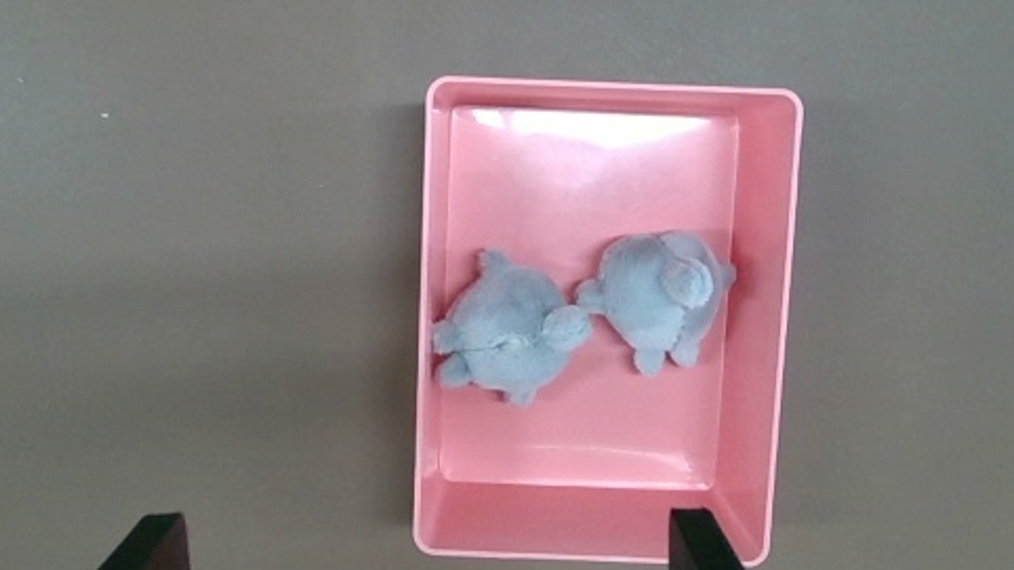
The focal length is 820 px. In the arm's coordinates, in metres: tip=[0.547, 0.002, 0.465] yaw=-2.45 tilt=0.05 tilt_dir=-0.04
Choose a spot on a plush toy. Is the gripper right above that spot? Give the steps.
Plush toy: at (512, 331)
Where the gripper would land: (484, 260)
Offset right in the picture: about 0.019 m
Offset up in the picture: about -0.044 m
Picture right, in the arm's axes = (cos(yaw), sin(yaw)) = (cos(-2.45), sin(-2.45)) = (-0.770, -0.638)
Picture up, in the arm's axes = (-sin(yaw), cos(yaw)) = (0.638, -0.770)
Move = offset right * picture right + offset up * picture up = 0.019 * (-0.770, -0.638) + (-0.044) * (0.638, -0.770) = (-0.043, 0.022) m
New position = tip + move = (0.547, 0.002) + (-0.043, 0.022) = (0.504, 0.024) m
Distance to move = sqrt((-0.043)^2 + 0.022^2) = 0.048 m
Lined up (within 0.02 m)? 0.048 >= 0.02, so no
